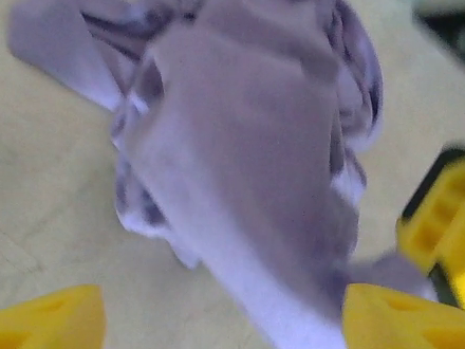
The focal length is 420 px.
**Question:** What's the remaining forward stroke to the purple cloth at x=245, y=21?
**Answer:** roughly 23.3 cm

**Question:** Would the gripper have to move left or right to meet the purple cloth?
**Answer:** right

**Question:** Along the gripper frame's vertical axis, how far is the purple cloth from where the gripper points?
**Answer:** up: 2.5 cm

